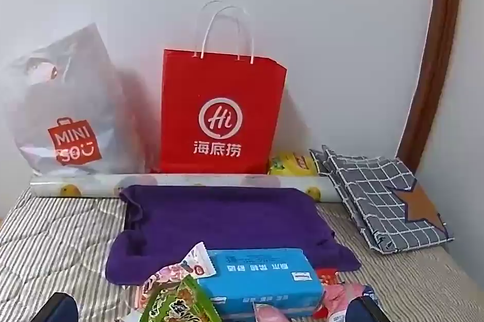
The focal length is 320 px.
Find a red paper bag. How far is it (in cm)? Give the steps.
Position in the image: (221, 101)
Edge pixels: (161, 105), (279, 108)
Apparent size = √((279 - 161)² + (108 - 105)²) = 118 px
Actual size ≈ 22.9 cm
Depth = focal length · actual size / apparent size = 320 · 22.9 / 118 = 62.1 cm
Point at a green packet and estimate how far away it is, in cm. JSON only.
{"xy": [181, 306], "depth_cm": 30.8}
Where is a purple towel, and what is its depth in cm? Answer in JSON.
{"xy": [167, 219], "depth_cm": 55.1}
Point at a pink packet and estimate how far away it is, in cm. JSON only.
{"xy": [272, 321], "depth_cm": 33.3}
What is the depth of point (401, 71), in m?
0.681
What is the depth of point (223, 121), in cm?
60.3
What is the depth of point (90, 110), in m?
0.511
